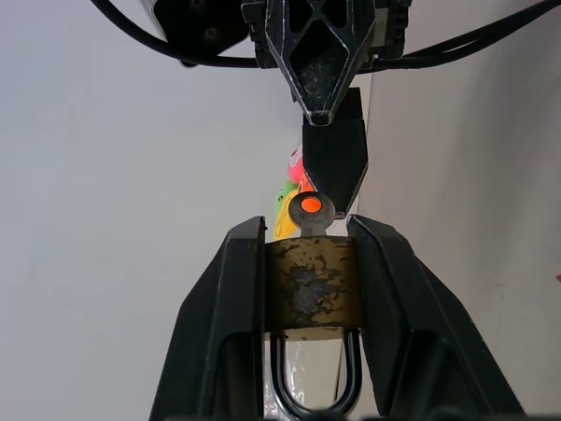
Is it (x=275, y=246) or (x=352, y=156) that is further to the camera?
(x=352, y=156)

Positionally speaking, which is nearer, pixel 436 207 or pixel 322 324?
pixel 322 324

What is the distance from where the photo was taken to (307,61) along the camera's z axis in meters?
0.093

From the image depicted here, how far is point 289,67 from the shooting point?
0.093m

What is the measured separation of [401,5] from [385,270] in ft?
0.296

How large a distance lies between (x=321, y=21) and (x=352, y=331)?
0.246ft

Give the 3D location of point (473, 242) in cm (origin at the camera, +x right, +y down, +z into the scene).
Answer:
(11.5, 1.9, 21.9)

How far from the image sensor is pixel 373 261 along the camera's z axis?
79mm

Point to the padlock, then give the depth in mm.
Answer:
[312, 285], 83 mm

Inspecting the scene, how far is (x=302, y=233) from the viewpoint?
0.345ft

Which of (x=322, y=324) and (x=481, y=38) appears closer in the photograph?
(x=322, y=324)

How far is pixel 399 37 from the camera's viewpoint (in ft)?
0.436

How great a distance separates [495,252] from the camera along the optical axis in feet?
0.659

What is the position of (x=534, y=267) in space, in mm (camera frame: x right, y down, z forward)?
(121, 27, 175)

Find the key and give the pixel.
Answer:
(310,213)

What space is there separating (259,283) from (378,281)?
0.079 feet

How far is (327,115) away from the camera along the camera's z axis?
0.308 ft

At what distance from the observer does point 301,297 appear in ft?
0.269

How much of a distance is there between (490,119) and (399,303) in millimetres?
233
